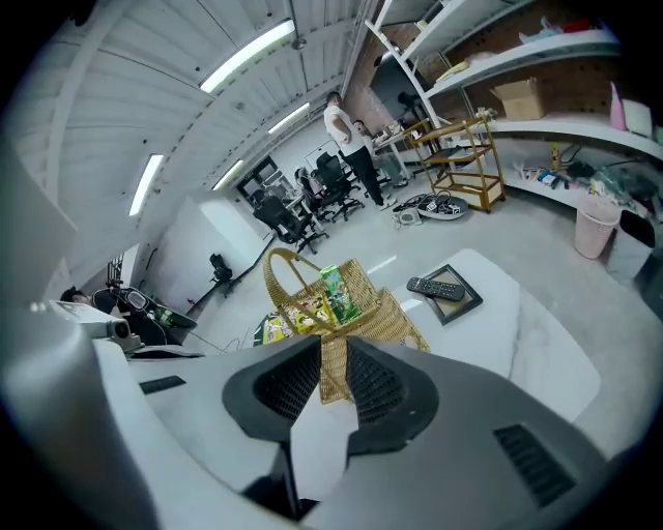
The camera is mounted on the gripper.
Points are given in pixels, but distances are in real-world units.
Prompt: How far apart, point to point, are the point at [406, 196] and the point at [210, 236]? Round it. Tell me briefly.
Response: Approximately 4.8 meters.

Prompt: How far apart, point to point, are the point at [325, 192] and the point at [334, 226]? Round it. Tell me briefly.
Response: Approximately 0.8 meters.

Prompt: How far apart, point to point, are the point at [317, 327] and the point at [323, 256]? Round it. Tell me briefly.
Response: Approximately 1.8 meters.

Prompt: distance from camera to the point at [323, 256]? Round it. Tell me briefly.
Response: The point at [323, 256] sits about 2.0 meters away.

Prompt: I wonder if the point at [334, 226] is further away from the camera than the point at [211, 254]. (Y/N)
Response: N

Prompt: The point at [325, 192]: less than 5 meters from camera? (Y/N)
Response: Y

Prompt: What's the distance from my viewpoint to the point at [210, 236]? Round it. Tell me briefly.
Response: Around 3.7 meters.

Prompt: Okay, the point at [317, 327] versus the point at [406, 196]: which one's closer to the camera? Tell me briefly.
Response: It looks like the point at [317, 327] is nearer.

